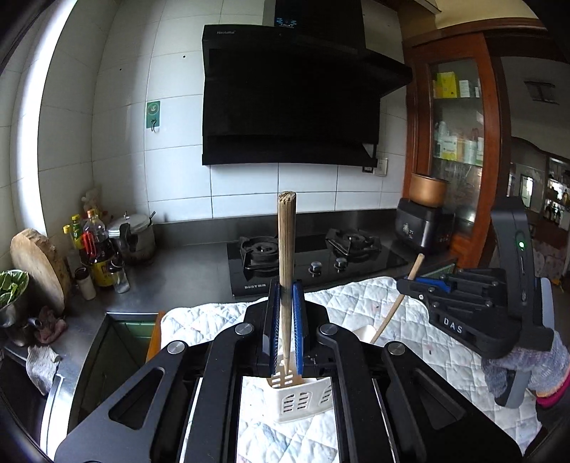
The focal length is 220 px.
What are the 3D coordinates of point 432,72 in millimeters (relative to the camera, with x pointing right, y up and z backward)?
(901, 986, -867)

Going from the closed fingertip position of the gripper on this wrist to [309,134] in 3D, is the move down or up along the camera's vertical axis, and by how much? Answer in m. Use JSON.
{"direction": "up", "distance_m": 0.474}

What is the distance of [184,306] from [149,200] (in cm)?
59.9

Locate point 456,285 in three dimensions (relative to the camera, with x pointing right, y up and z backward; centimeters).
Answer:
(17.5, -5.8, -17.4)

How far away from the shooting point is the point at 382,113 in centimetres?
108.8

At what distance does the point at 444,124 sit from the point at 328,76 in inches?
29.94

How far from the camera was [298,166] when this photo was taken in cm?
106.5

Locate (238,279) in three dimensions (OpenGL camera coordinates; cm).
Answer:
(-17.2, -17.1, -73.9)

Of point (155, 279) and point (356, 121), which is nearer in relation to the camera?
point (155, 279)

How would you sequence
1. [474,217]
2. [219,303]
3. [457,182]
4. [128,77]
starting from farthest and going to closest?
[457,182], [474,217], [128,77], [219,303]

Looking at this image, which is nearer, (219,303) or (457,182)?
(219,303)

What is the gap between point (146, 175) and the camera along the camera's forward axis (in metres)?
0.86

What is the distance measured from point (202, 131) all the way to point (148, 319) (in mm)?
740

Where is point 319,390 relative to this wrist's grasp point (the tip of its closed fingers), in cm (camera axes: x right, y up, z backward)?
(4.5, -19.0, -11.6)

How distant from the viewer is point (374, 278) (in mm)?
770

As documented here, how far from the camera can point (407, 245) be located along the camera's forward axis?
3.321ft

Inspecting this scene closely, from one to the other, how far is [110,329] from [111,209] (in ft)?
2.11

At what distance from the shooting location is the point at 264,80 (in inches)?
30.86

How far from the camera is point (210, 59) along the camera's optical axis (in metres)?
0.60

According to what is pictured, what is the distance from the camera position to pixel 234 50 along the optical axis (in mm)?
579

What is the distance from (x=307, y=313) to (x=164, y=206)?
3.429 feet

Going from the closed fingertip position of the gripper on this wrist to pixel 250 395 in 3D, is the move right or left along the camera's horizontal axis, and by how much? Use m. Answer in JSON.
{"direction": "left", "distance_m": 0.068}

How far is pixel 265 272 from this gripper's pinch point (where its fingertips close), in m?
0.68

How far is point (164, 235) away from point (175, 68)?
2.681ft

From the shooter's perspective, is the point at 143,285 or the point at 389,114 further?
the point at 389,114

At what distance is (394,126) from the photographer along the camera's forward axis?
3.732ft

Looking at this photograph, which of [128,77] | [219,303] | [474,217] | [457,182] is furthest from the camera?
[457,182]
